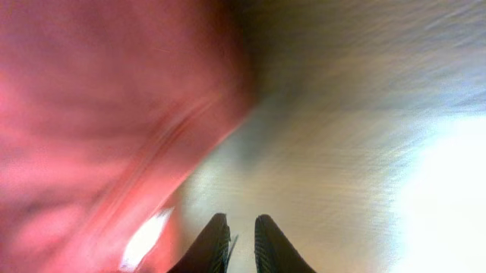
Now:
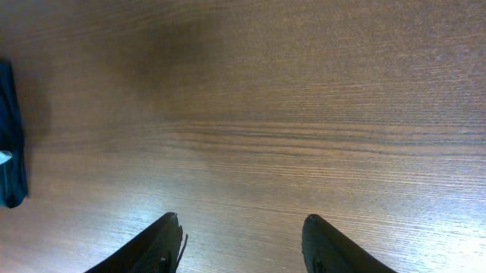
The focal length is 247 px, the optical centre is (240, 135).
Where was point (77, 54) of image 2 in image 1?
out of view
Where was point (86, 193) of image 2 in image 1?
out of view
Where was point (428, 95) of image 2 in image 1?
out of view
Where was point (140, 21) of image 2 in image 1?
out of view
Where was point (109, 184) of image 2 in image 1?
out of view
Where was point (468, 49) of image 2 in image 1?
out of view
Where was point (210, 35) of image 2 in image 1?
out of view
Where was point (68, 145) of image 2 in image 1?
out of view
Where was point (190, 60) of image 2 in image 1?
out of view
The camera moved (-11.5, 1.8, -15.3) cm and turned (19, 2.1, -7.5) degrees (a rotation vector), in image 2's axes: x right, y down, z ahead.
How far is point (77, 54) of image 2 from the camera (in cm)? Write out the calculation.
Same point in image 1: out of view, so can't triangulate
Depth ≈ 38.9 cm
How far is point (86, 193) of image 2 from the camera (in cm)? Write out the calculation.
Same point in image 1: out of view, so can't triangulate
Depth ≈ 41.5 cm
